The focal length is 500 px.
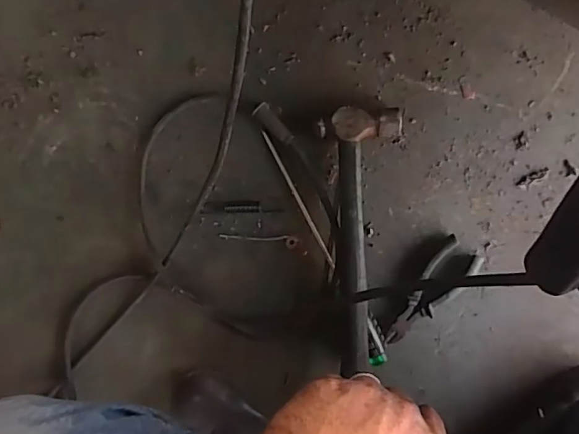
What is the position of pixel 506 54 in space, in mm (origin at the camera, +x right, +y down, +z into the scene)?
(274, -205, 628)

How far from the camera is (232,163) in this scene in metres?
0.646

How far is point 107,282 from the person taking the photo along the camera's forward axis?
0.674m

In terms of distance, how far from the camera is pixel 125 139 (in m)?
0.662

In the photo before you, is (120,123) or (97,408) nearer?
(97,408)

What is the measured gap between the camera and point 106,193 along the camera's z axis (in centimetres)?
66.4

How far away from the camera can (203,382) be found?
0.616 metres

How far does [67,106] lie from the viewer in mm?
663

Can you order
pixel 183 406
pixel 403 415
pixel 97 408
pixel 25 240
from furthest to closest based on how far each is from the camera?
pixel 25 240 > pixel 183 406 > pixel 97 408 > pixel 403 415

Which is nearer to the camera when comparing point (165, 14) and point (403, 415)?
point (403, 415)

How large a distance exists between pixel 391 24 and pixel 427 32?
47 mm

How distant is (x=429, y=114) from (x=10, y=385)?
2.150 feet

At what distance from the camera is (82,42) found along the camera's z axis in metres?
0.663

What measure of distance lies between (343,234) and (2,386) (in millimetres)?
494

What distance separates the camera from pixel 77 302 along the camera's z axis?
2.195ft

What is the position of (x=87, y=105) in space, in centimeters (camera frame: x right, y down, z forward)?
(-27.0, -15.0, 66.3)

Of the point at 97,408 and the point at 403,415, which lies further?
the point at 97,408

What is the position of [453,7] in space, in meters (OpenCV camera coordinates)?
(0.208, -0.266, 0.629)

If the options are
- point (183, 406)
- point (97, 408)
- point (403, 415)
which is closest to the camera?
point (403, 415)

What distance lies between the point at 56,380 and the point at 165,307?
6.98 inches

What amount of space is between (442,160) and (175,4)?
40.3 centimetres

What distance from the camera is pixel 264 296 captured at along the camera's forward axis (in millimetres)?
659

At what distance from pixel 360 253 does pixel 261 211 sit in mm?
143
